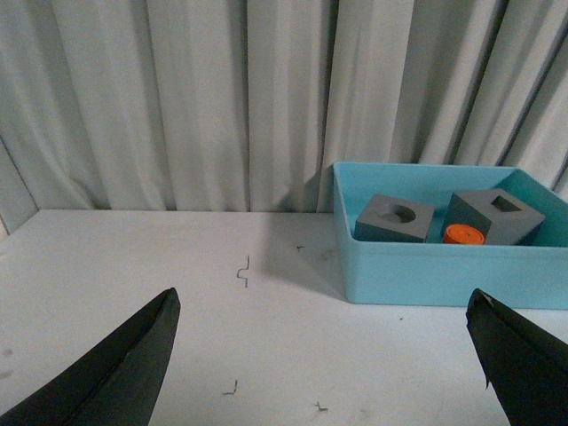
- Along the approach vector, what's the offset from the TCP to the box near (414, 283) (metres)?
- approximately 0.261 m
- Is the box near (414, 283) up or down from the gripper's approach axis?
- down
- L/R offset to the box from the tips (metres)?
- 0.154 m to the right
